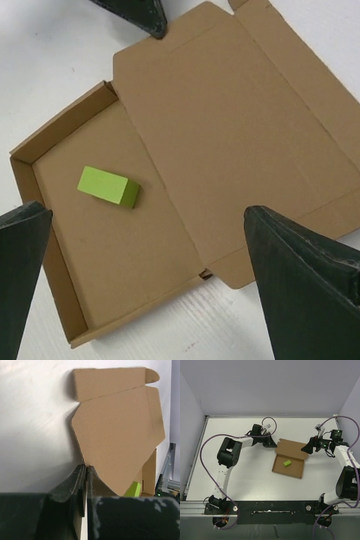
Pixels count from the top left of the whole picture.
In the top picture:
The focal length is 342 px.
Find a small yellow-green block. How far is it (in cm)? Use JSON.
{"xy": [108, 185], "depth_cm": 30.6}
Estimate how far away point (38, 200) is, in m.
0.36
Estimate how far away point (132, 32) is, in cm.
36.4
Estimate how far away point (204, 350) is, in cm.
26.8
